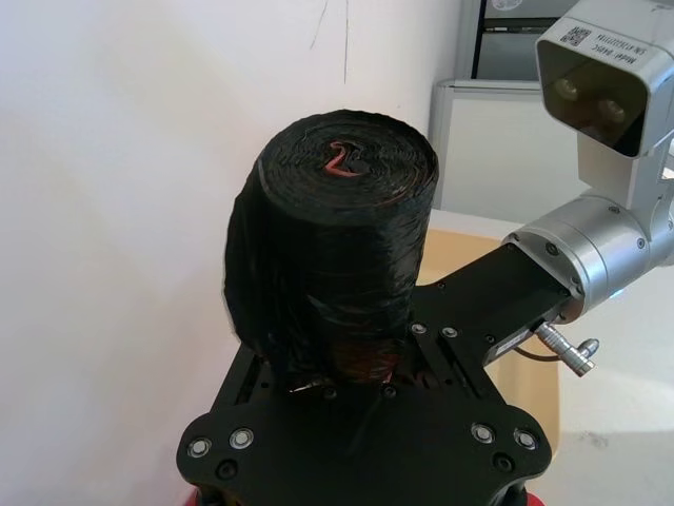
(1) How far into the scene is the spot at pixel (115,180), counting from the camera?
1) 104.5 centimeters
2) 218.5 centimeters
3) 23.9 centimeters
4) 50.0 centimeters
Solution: 3
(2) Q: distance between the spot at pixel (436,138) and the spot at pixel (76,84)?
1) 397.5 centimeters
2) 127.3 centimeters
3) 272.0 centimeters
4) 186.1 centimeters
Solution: 2
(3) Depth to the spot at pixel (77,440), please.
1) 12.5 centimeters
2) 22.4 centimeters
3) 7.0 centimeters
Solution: 2
